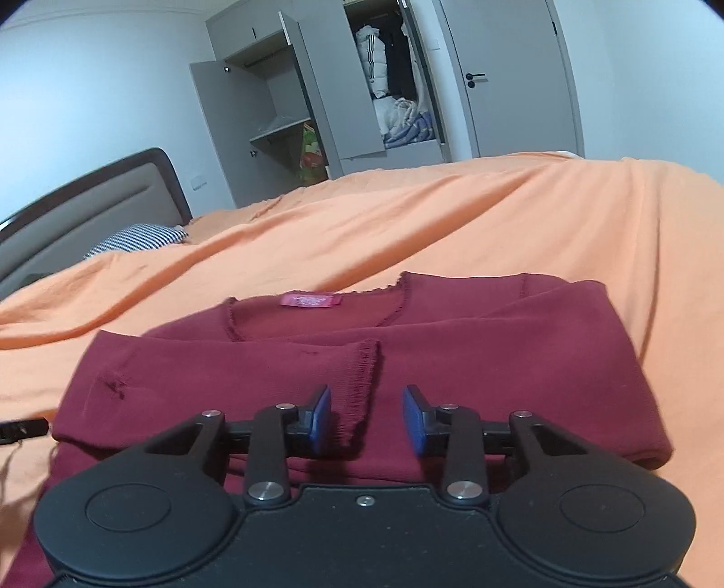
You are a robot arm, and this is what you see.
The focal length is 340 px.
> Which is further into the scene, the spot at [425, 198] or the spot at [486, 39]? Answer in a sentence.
Between the spot at [425, 198] and the spot at [486, 39], the greater distance from the camera belongs to the spot at [486, 39].
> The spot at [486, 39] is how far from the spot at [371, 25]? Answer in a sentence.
The vector from the spot at [371, 25] to the spot at [486, 39] has a length of 0.94 m.
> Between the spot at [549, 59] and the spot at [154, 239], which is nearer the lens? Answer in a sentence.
Out of the spot at [154, 239] and the spot at [549, 59], closest to the camera is the spot at [154, 239].
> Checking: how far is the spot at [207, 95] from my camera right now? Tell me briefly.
The depth of the spot at [207, 95] is 2.15 m.
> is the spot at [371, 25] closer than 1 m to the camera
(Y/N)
N
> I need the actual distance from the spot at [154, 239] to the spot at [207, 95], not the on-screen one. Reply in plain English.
Straight-line distance, the spot at [154, 239] to the spot at [207, 95]: 1.75 m.
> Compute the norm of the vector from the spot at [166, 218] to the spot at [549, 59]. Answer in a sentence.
The spot at [166, 218] and the spot at [549, 59] sit about 2.81 m from each other.
